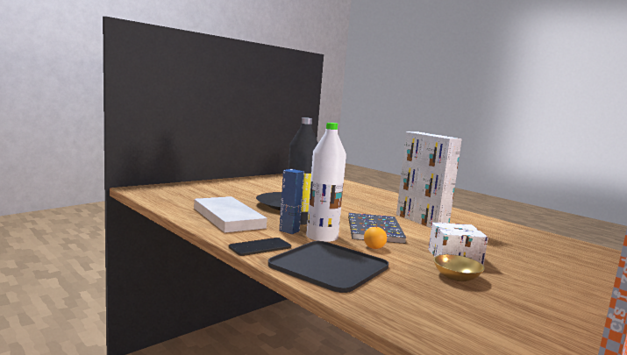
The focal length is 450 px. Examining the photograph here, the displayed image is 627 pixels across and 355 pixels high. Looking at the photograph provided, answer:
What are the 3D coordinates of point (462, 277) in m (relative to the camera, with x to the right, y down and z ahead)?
(0.324, 0.217, 0.958)

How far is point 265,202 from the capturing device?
1511 mm

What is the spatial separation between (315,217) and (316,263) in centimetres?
18.5

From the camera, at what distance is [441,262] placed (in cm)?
104.1

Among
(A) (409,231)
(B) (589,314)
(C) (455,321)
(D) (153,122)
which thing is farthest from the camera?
(D) (153,122)

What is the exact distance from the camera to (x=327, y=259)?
3.424ft

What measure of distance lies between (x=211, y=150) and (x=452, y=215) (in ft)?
3.21

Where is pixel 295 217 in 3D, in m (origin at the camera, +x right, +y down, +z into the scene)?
(-0.050, 0.111, 1.217)

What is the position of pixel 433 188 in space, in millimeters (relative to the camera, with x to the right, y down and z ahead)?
(374, 33, 1378)

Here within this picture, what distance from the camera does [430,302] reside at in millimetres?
867

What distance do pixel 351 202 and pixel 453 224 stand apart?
534mm

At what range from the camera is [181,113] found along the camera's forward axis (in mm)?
1704

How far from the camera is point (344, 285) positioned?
0.91 meters

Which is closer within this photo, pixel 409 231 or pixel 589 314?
pixel 589 314

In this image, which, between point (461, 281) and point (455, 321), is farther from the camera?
point (461, 281)

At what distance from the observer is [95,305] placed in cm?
208.9

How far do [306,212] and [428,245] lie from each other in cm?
36.1

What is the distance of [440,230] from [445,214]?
0.29 metres

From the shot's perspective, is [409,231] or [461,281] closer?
[461,281]

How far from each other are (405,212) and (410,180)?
11.2 cm

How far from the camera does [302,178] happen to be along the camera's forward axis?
121.5cm

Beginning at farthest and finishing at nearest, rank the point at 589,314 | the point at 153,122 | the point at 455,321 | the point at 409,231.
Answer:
the point at 153,122 → the point at 409,231 → the point at 589,314 → the point at 455,321

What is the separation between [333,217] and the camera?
1.18 meters
